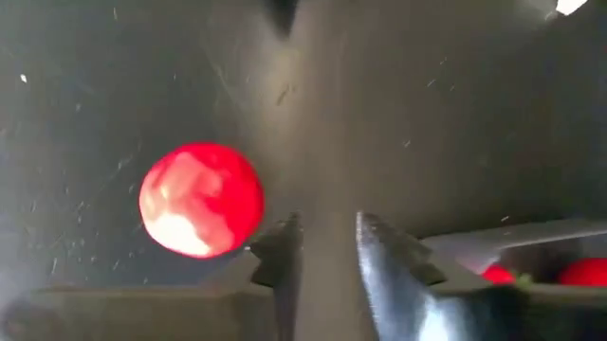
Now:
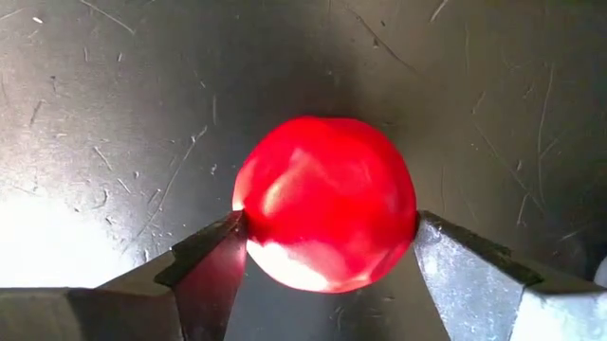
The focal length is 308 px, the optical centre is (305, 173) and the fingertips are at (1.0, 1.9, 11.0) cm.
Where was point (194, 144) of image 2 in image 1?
[119, 169]
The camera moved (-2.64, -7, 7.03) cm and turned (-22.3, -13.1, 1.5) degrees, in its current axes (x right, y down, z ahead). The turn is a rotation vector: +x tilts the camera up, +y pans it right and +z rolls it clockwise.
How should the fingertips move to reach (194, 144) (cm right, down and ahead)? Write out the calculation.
In image 1: (119, 169)
Lens distortion: small
Without the rotation = (119, 169) rotated by (22.3, 13.1, -1.5) degrees = (194, 53)
Shift in y = 53 - 144 = -91 px
Pixels from centre = 53 - 173 = -120 px
Depth = (focal length * move down - pixels from centre * move ahead) / shift = (308 * (-7) - (-120) * 7.03) / (-91) = (-2156 - (-843.6)) / (-91) = -1312.4 / (-91) = 14.4 cm
Right of the camera = (x - centre x) * depth / focal length = (194 - 305) * 14.4 / 308 = -5.2 cm
Down from the camera = (y - centre y) * depth / focal length = (144 - 173) * 14.4 / 308 = -1.4 cm
From the fingertips = (right, down, depth) - fingertips = (-5.2, -1.4, 14.4) - (1.0, 1.9, 11.0) = (-6.2, -3.3, 3.4) cm
Between the fingers? no
